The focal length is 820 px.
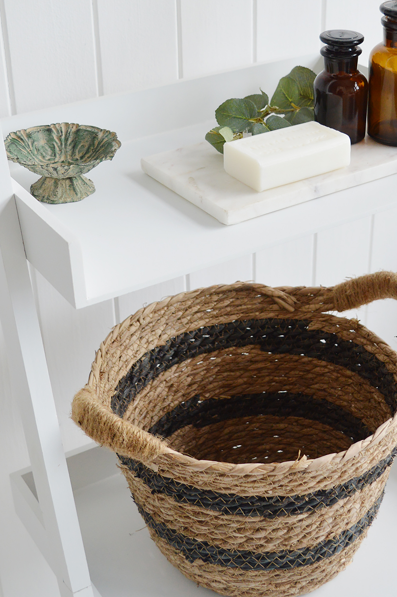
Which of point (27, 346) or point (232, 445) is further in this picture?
point (232, 445)

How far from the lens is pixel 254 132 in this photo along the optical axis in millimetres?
820

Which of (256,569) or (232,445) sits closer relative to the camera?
(256,569)

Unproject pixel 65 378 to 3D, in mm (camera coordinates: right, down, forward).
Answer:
(-169, 101, 1062)

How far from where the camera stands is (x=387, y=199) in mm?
739

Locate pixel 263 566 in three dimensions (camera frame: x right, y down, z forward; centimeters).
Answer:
(6, 25, 78)

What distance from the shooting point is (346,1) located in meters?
1.04

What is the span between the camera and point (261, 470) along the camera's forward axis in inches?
26.1

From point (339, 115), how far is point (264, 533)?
400mm

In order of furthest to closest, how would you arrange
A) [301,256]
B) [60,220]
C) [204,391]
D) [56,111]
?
[301,256], [204,391], [56,111], [60,220]

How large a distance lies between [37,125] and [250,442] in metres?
0.47

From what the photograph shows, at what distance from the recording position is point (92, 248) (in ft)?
2.24

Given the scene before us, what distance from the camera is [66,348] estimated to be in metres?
1.04

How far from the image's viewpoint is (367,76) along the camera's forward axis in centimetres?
85

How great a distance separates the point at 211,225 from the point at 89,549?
42 centimetres

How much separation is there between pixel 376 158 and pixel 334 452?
35 centimetres

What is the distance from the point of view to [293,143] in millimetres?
746

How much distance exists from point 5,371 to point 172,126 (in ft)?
1.19

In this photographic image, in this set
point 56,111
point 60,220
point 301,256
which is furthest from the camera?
point 301,256

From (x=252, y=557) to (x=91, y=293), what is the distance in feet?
1.01

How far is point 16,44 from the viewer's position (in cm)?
86

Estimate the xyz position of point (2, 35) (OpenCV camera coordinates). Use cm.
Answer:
(-21, -27, 85)

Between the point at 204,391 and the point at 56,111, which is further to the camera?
the point at 204,391
